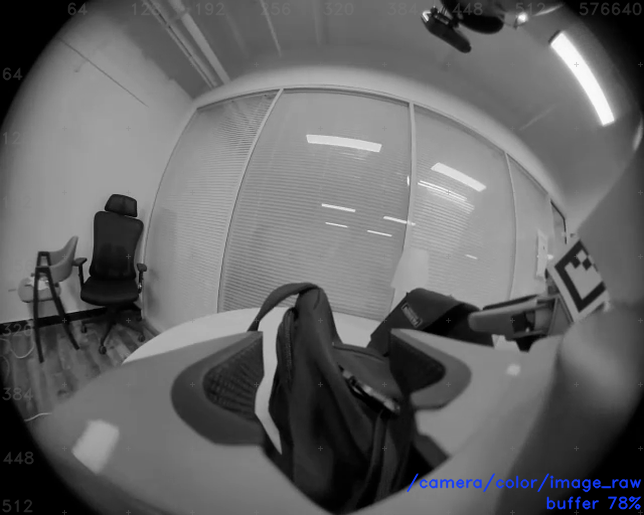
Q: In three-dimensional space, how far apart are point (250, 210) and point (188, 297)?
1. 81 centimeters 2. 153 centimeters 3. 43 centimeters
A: 1
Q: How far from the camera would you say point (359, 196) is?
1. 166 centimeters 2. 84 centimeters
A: 2
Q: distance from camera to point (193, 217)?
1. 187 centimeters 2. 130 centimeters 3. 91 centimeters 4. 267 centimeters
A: 3
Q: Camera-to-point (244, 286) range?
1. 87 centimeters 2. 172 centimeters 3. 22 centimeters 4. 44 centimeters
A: 1
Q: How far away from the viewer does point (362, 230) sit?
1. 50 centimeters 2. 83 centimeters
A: 2
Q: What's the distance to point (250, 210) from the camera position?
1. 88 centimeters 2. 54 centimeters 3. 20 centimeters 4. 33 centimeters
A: 1
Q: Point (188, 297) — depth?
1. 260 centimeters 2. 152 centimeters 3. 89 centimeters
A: 3
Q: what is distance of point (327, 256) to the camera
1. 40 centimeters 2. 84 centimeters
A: 2
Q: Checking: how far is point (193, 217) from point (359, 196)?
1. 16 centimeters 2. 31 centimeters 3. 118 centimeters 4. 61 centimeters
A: 3
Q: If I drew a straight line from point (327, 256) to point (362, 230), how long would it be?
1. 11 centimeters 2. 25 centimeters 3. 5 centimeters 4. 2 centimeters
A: 2
